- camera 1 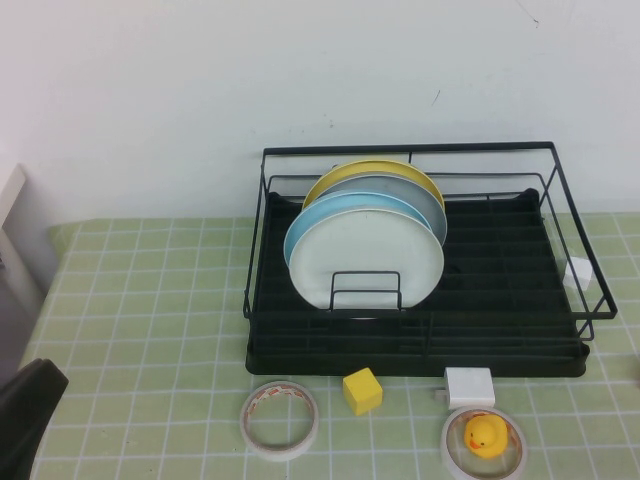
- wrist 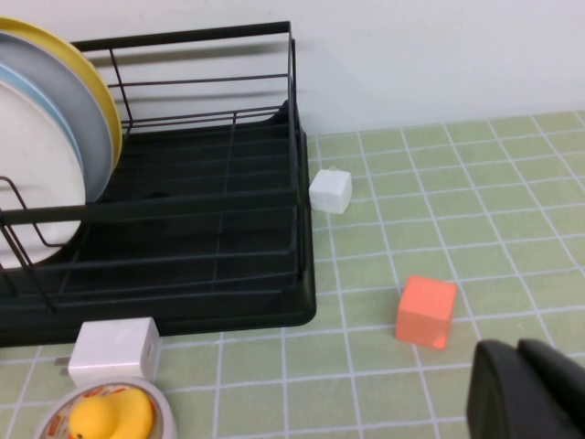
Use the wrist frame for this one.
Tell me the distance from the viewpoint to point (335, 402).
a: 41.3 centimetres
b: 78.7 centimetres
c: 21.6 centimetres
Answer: a
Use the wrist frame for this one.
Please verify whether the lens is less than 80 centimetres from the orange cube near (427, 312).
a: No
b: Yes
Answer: b
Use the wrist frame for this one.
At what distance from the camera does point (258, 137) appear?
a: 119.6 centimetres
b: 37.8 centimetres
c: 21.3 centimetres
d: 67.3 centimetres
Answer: d
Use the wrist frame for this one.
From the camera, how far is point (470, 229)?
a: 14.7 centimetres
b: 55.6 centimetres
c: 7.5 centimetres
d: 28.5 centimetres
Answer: b
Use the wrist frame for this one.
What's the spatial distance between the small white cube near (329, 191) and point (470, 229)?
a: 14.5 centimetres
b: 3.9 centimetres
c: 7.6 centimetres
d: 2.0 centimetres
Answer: a
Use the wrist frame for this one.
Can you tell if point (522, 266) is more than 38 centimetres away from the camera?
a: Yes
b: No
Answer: a
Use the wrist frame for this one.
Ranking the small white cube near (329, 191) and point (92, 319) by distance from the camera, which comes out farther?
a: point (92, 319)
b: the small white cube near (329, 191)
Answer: b
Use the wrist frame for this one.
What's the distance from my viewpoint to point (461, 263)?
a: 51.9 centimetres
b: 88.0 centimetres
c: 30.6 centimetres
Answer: a
